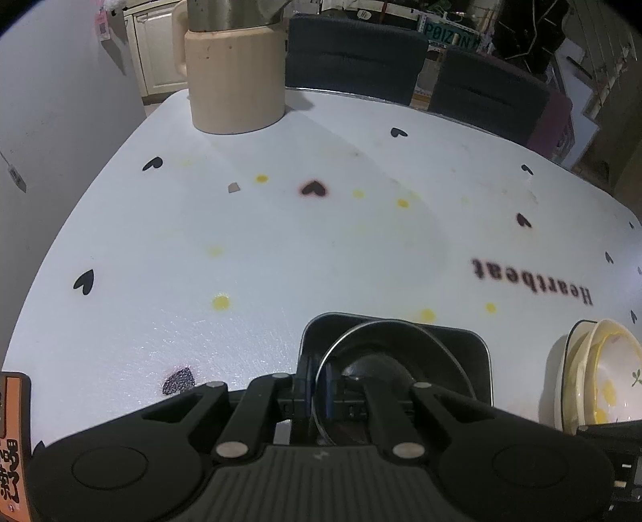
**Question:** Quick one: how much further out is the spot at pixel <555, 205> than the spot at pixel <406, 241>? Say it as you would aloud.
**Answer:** three inches

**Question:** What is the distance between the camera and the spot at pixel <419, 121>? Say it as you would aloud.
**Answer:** sixteen inches

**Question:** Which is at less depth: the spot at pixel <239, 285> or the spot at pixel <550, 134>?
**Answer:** the spot at pixel <239, 285>

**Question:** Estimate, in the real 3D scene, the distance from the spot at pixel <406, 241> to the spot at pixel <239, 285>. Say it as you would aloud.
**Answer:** six inches

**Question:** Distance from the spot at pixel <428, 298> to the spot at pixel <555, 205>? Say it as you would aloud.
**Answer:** thirteen inches

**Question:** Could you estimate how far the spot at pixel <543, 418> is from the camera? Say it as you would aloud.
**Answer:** eight inches

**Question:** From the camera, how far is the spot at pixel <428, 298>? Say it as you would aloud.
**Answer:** ten inches

